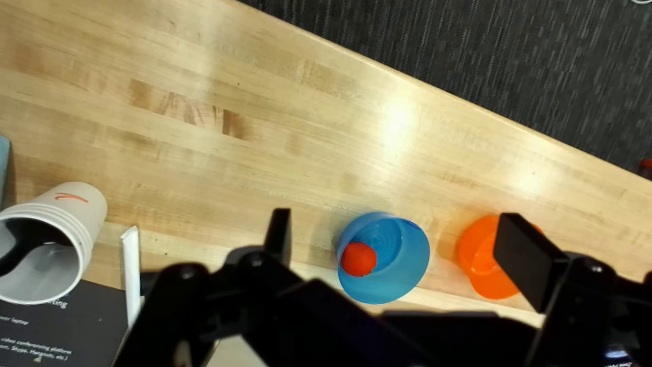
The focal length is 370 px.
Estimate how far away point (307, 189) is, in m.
0.449
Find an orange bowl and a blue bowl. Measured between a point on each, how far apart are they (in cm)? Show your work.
Orange bowl: at (470, 250), depth ≈ 51.6 cm
Blue bowl: at (395, 282), depth ≈ 49.4 cm
Difference across the image ≈ 11.5 cm
Depth difference = 51.6 - 49.4 = 2.2 cm
Distance = √(difference across the image² + depth difference²) = √(11.5² + 2.2²) = 11.7 cm
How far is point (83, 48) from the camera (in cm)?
34.9
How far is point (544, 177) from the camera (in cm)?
53.8
